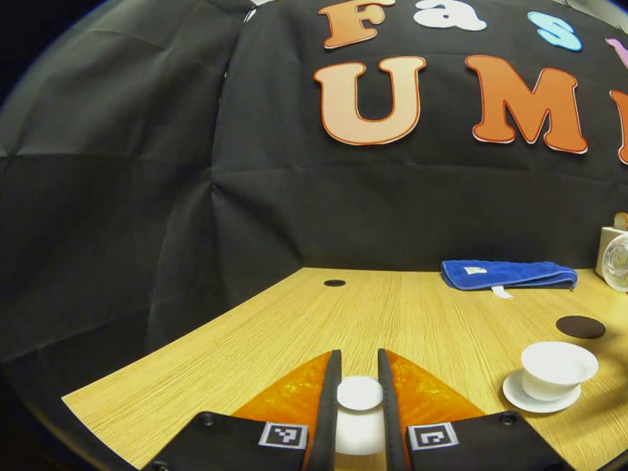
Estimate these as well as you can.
the wooden tabletop located at (290, 328) depth (centimeters): 40.1
which farther the white teacup lid located at (359, 394) or the folded blue towel located at (509, 273): folded blue towel
camera-to-pixel (311, 285) distance (centimeters): 62.7
more distant: pixel (236, 201) or pixel (158, 160): pixel (236, 201)
